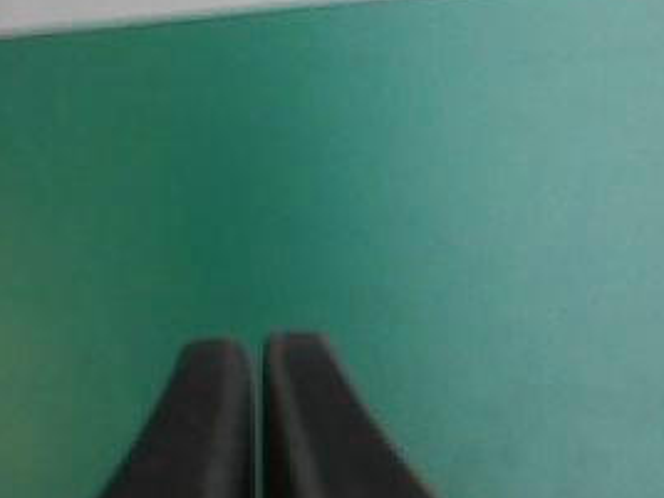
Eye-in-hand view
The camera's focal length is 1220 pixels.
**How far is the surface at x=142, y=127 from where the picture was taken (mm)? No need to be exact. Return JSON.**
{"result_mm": 584}

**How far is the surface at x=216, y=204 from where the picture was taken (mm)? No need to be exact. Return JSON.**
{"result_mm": 554}

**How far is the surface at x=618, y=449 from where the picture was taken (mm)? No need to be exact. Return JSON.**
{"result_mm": 477}

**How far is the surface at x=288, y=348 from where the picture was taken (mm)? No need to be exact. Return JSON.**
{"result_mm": 114}

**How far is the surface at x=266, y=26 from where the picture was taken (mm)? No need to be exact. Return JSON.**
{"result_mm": 616}

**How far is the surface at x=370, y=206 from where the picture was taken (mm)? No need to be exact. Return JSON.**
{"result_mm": 546}

